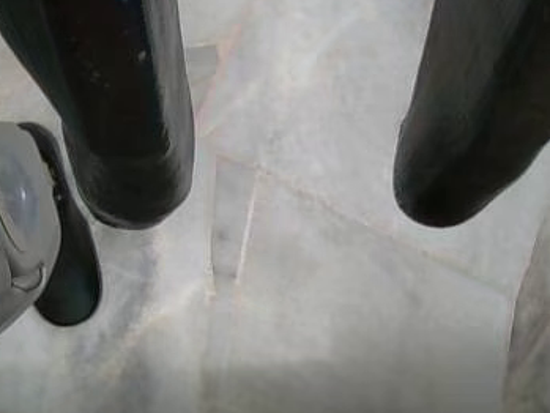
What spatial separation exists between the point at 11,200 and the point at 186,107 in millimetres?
241

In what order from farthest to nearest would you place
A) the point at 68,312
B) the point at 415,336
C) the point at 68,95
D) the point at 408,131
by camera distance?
the point at 415,336 > the point at 68,312 > the point at 408,131 > the point at 68,95

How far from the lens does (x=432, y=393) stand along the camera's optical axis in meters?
0.670

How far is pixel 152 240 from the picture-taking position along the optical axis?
611mm

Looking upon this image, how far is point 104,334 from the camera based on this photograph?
592mm

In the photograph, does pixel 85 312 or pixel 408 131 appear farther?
pixel 85 312

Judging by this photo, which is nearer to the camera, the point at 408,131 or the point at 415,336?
the point at 408,131

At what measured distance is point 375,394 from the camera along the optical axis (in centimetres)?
65.5

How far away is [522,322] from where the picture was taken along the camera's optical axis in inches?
27.79

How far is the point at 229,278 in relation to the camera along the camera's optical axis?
0.627m

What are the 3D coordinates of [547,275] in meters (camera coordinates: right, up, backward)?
(0.310, -0.078, -0.720)

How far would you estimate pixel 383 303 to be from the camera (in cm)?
66.5

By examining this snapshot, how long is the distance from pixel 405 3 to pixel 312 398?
0.442m

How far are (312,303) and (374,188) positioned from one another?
14.0 cm

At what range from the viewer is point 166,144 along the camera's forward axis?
80mm

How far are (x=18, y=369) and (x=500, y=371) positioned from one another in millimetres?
503

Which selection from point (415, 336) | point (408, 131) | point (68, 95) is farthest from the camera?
point (415, 336)

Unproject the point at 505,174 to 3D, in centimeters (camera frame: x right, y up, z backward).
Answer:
(3.1, 0.4, -8.5)

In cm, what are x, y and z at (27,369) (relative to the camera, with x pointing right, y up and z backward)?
(-23.2, -15.3, -57.2)

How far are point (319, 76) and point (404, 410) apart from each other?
365 mm

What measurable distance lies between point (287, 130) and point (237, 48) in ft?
0.329

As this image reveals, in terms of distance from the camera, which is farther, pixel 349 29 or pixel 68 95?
pixel 349 29

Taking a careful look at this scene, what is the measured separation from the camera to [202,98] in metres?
0.635
